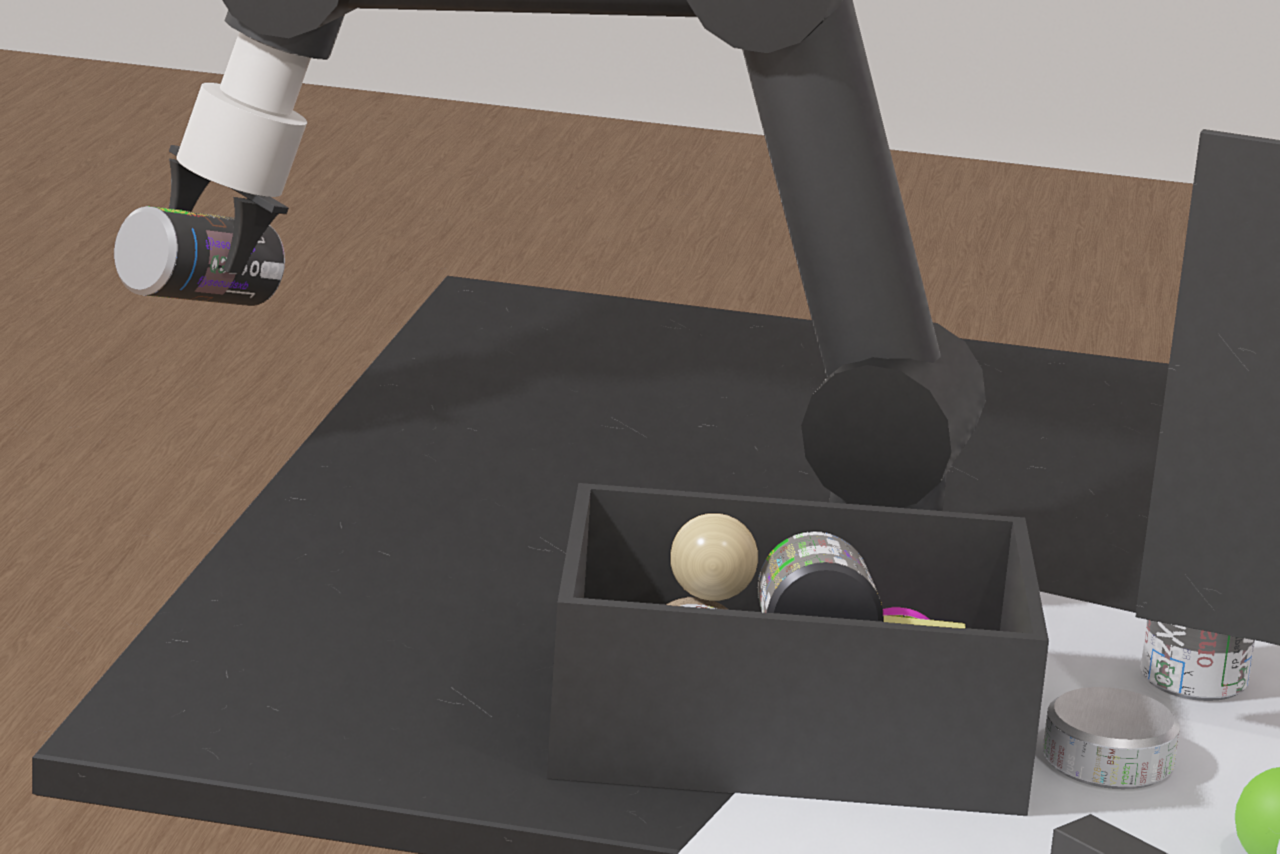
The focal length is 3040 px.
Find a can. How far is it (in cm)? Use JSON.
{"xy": [194, 258], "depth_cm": 225.6}
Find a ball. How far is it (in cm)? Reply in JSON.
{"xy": [714, 557], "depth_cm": 195.5}
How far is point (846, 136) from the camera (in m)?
2.086
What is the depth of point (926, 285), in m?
5.581
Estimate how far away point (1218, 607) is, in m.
1.967
